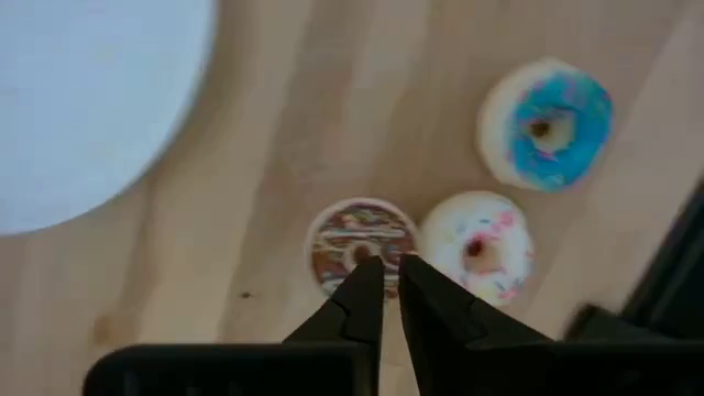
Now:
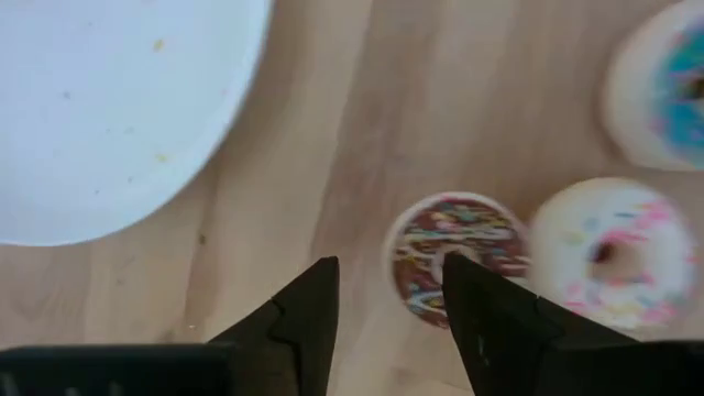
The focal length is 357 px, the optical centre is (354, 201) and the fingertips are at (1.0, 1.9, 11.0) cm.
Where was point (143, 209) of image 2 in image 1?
[85, 207]
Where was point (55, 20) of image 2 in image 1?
out of view
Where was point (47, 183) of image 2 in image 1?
out of view
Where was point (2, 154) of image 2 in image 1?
out of view
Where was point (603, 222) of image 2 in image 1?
[471, 226]
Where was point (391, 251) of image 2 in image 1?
[310, 245]
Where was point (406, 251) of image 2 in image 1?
[321, 245]
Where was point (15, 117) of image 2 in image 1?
out of view
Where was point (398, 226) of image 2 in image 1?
[317, 224]
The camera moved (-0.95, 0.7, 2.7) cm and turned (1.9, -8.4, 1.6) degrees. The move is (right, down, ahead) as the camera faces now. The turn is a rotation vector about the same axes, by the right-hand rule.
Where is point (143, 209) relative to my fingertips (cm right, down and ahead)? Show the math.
Match in image 1: (85, 207)
Lens distortion: small, but the shift is too small to rely on once the turn is undone
Depth by eye ~ 13.3 cm
Right of the camera = (x - centre x) * depth / focal length = (143 - 354) * 13.3 / 357 = -7.9 cm
Down from the camera = (y - centre y) * depth / focal length = (209 - 201) * 13.3 / 357 = 0.3 cm
Offset = (right, down, depth) - fingertips = (-7.9, 0.3, 13.3) - (1.0, 1.9, 11.0) = (-8.9, -1.6, 2.3) cm
Between the fingers? no
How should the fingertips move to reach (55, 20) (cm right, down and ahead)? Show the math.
Match in image 1: out of view, so can't triangulate
Depth by eye ~ 13.2 cm
Right of the camera ~ -11.2 cm
Down from the camera ~ -6.8 cm
Offset = (right, down, depth) - fingertips = (-11.2, -6.8, 13.2) - (1.0, 1.9, 11.0) = (-12.2, -8.7, 2.2) cm
Between the fingers? no
